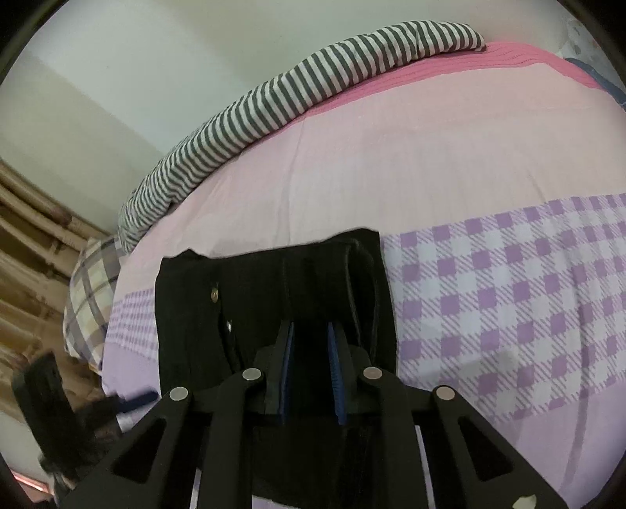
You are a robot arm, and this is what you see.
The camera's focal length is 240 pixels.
Operator: How far does the surface at (157,85) lie from the point of view of this shot?
Robot: approx. 36.4 centimeters
Operator: The surface at (439,363) is how far from the camera?
Robot: approx. 12.3 centimeters
Operator: What's the z-distance of the surface at (293,156) from the camera?
Robot: approx. 30.4 centimeters
Operator: The surface at (232,77) is how far from the surface at (291,279)?
Robot: approx. 51.4 centimeters
Operator: Q: distance between the surface at (157,85) and the surface at (439,363)?
Robot: approx. 71.0 centimeters
Operator: Which of these two is further from the camera: the surface at (232,262), the surface at (232,77)?
Robot: the surface at (232,77)
Operator: Is the separation between the surface at (279,355) and the camera under 6 centimeters? Write 1 for yes and 0 for no.
Robot: 0
Operator: Along the viewing direction, how far away is the surface at (291,279)?
Robot: approx. 14.2 centimeters
